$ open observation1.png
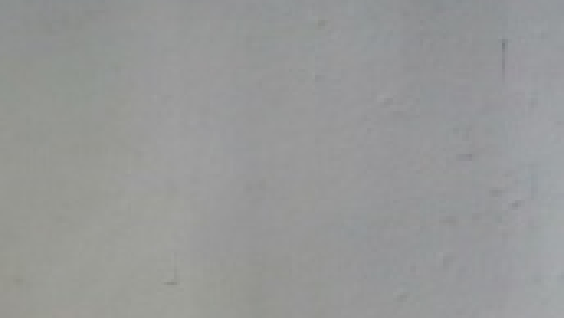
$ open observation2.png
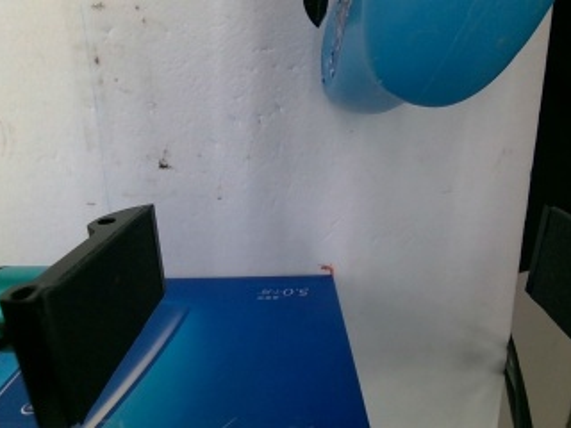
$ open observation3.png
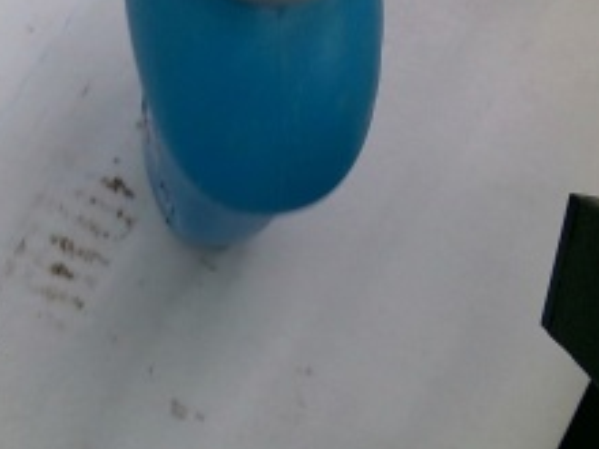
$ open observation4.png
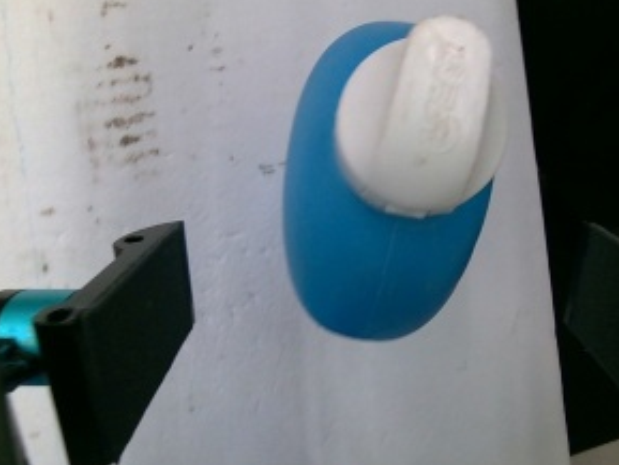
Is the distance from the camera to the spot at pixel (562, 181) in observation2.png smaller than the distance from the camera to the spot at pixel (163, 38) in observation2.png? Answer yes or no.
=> No.
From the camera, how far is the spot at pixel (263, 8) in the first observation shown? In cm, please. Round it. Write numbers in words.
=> Twenty-seven centimetres.
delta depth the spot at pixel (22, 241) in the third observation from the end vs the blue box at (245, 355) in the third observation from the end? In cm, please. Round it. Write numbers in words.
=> Nine centimetres.
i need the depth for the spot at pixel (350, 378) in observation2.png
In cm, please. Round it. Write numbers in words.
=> Seventeen centimetres.
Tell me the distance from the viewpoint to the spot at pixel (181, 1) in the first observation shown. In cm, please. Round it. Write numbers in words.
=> Twenty-seven centimetres.
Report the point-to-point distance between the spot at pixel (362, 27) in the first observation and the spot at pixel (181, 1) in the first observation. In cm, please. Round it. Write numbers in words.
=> Seven centimetres.
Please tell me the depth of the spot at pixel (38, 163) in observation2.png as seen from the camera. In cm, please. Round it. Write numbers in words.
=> Twenty-seven centimetres.
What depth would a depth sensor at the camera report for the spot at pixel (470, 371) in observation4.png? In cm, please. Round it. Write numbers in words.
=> Twenty-seven centimetres.
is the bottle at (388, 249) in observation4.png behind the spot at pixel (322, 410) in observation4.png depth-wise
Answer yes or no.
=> No.
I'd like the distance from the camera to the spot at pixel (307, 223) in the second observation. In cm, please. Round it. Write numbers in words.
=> Twenty-seven centimetres.
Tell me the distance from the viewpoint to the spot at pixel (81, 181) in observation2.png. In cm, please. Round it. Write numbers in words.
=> Twenty-seven centimetres.
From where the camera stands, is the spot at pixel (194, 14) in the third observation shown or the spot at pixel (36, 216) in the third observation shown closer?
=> The spot at pixel (194, 14) in the third observation shown.
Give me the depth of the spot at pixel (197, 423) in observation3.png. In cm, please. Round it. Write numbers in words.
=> Twenty-six centimetres.
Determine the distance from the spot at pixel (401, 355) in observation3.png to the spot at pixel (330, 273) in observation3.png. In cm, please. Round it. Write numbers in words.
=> Five centimetres.
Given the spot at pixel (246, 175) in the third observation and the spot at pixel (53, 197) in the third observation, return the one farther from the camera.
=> The spot at pixel (53, 197) in the third observation.
